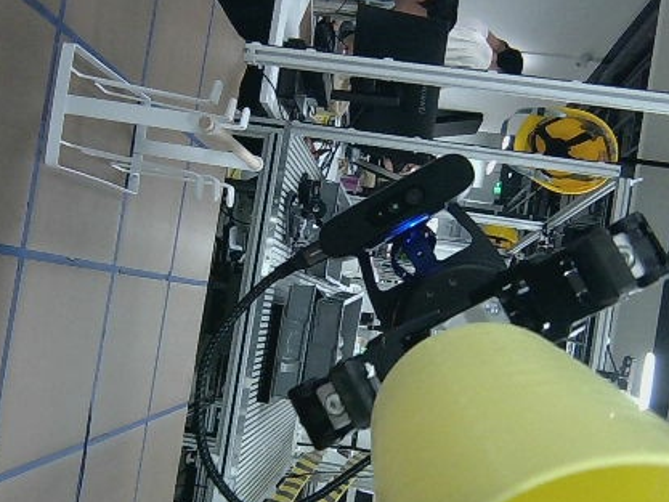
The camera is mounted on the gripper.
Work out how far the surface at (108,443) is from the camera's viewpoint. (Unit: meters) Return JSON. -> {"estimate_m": 1.058}
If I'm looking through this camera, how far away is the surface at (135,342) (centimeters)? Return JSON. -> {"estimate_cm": 111.2}
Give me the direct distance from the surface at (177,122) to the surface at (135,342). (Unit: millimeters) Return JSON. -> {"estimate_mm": 457}
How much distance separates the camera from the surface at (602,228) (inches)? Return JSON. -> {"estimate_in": 12.1}
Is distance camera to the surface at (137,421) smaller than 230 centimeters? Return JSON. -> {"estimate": true}
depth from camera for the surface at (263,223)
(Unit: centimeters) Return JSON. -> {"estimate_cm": 201.3}
